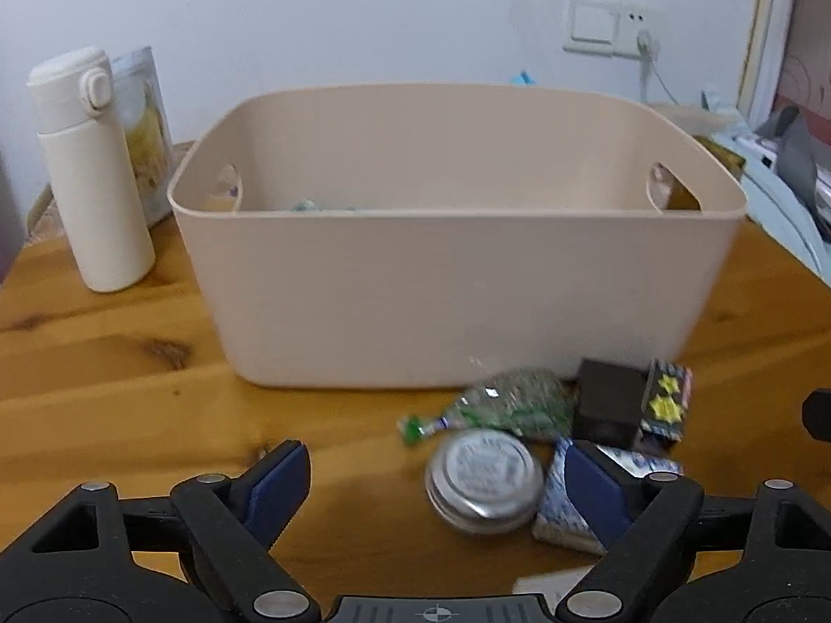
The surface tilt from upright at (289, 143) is 7°.
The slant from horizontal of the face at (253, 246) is 84°.
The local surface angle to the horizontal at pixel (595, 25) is 88°.
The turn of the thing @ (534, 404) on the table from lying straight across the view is 4°.
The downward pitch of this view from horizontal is 39°.
